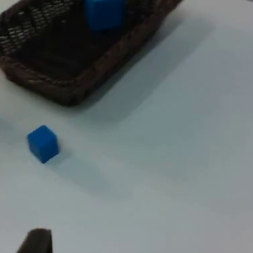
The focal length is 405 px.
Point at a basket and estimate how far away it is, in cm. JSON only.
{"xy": [57, 88], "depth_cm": 50.0}
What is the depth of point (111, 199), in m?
0.46
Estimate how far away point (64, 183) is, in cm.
47.8
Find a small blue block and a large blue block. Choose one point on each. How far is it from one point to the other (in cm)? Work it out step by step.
Small blue block: at (43, 142), depth ≈ 48.1 cm
Large blue block: at (105, 4), depth ≈ 60.9 cm
Difference in the image plane ≈ 22.3 cm
Depth difference = 60.9 − 48.1 = 12.8 cm
Straight-line distance = √(difference in the image plane² + depth difference²) = √(22.3² + 12.8²) = 25.7 cm
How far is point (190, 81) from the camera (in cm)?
58.0
